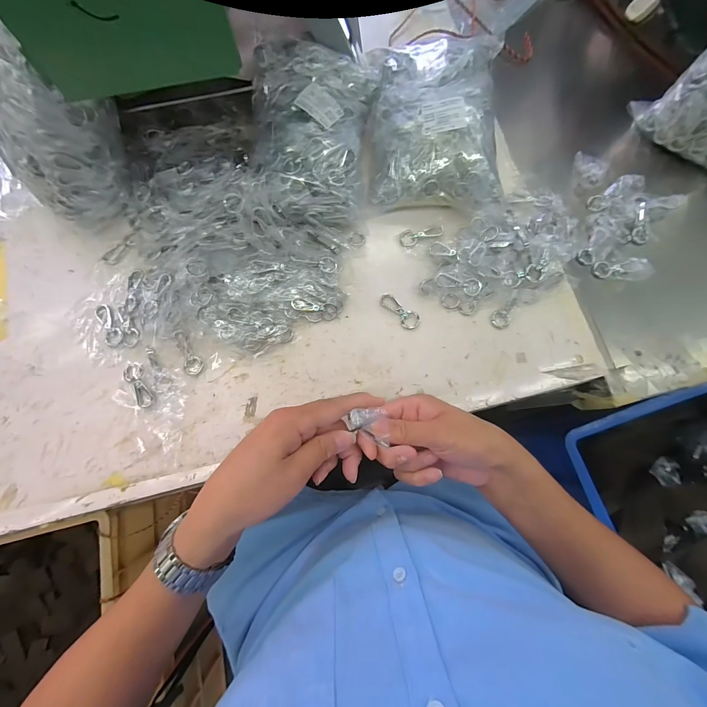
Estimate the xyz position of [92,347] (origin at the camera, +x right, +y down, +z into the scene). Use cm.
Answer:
(-31.0, -0.7, 38.0)

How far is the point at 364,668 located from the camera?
0.197 meters

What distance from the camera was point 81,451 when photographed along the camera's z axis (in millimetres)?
347

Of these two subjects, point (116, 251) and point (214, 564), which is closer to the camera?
point (214, 564)

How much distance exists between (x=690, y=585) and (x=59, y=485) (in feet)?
2.812

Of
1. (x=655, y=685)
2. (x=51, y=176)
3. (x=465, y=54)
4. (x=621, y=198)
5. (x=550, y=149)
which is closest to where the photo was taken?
(x=655, y=685)

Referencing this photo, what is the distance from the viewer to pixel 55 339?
0.380 m

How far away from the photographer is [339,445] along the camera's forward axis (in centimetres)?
29.4

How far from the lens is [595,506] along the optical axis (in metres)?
0.571

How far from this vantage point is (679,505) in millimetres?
556

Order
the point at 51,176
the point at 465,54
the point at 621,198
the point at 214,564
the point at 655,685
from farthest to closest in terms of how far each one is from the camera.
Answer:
the point at 621,198, the point at 465,54, the point at 51,176, the point at 214,564, the point at 655,685

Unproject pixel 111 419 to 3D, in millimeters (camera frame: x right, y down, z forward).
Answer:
(-274, 75, 360)

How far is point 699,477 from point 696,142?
55.2 cm

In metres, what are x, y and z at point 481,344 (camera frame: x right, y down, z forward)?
(0.159, -0.011, 0.397)

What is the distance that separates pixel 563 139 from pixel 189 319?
914 mm

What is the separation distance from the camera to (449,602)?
0.777 ft

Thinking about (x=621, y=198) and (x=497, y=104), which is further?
(x=497, y=104)

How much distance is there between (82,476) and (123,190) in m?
0.344

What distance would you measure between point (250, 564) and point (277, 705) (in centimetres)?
24.6

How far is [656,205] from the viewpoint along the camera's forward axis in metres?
0.427

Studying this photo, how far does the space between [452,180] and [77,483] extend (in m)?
0.548

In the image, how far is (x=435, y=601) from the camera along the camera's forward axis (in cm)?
23.8

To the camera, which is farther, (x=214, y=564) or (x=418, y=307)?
(x=418, y=307)
